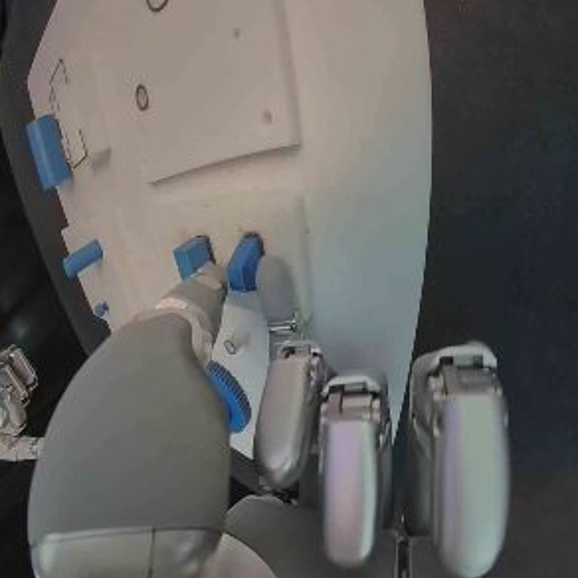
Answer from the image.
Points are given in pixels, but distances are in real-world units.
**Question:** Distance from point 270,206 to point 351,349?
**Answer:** 68 mm

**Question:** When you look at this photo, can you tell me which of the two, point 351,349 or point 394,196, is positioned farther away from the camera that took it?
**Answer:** Point 351,349

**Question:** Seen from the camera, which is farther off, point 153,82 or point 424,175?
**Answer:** Point 153,82

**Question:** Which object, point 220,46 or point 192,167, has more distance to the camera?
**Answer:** Point 192,167

